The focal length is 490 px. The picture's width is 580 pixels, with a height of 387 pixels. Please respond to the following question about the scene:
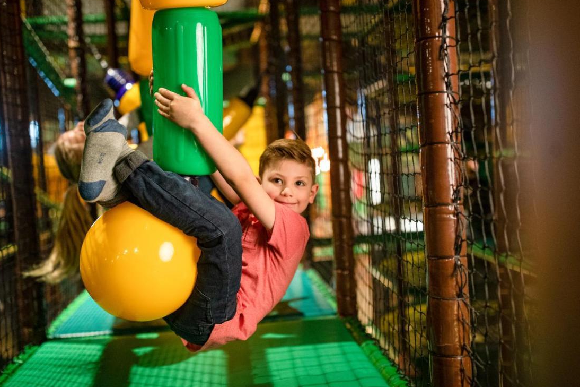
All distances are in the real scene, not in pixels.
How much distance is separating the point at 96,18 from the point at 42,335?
105 inches

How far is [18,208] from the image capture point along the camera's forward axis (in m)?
2.19

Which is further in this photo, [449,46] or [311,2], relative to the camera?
[311,2]

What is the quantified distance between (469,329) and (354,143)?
2106 mm

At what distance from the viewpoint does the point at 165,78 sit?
44.9 inches

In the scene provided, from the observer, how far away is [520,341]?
2391mm

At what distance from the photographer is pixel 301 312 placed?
241 centimetres

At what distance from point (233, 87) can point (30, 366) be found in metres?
6.56

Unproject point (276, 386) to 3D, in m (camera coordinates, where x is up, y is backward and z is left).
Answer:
(-0.65, -1.64, 0.05)

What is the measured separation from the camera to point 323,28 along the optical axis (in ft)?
7.19

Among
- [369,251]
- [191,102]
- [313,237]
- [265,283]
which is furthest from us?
[313,237]

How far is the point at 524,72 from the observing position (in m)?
1.94

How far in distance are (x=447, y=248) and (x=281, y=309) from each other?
57.1 inches

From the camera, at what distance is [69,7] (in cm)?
271

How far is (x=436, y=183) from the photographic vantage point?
3.72ft

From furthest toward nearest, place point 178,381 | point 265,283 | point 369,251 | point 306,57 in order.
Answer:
point 306,57
point 369,251
point 178,381
point 265,283

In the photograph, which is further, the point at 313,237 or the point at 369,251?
the point at 313,237

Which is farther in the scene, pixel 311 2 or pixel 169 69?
pixel 311 2

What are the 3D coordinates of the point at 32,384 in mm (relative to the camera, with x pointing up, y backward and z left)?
(-692, -1759, 934)

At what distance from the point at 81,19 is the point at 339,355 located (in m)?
2.26

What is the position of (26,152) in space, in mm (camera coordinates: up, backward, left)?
(187, -2215, 1192)

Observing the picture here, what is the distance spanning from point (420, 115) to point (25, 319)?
1934 mm

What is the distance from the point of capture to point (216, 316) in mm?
1248
